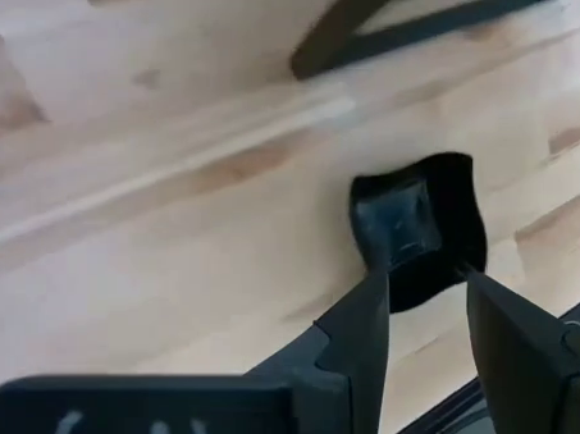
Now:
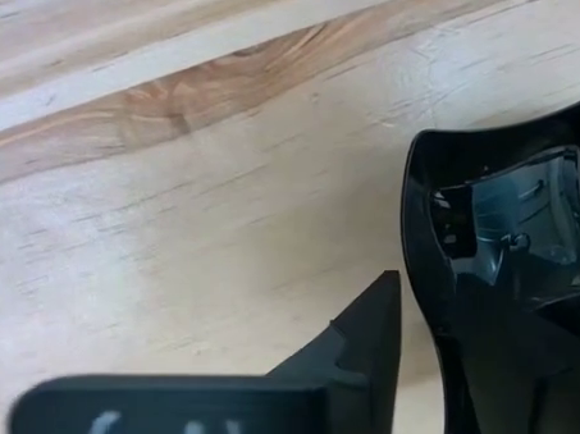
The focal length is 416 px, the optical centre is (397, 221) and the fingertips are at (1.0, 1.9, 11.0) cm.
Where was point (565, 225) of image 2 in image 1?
[417, 216]
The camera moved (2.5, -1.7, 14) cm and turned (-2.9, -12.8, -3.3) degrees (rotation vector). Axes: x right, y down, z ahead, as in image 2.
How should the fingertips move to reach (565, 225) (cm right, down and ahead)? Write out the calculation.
Same point in image 1: (417, 216)
Lens distortion: small
Without the rotation = (417, 216) rotated by (2.9, 12.8, 3.3) degrees = (514, 198)
Shift in x = 514 − 565 = -51 px
Pixels from centre = 514 − 397 = 117 px
Depth = (focal length × move right − pixels from centre × move ahead) / shift = (416 × 2.5 − 117 × 14) / (-51) = (1040 − 1638) / (-51) = -598 / (-51) = 11.7 cm
Right of the camera = (x − centre x) × depth / focal length = (565 − 397) × 11.7 / 416 = 4.7 cm
Down from the camera = (y − centre y) × depth / focal length = (225 − 221) × 11.7 / 416 = 0.1 cm
Offset = (right, down, depth) − fingertips = (4.7, 0.1, 11.7) − (1.0, 1.9, 11.0) = (3.7, -1.8, 0.7) cm
Between the fingers? maybe
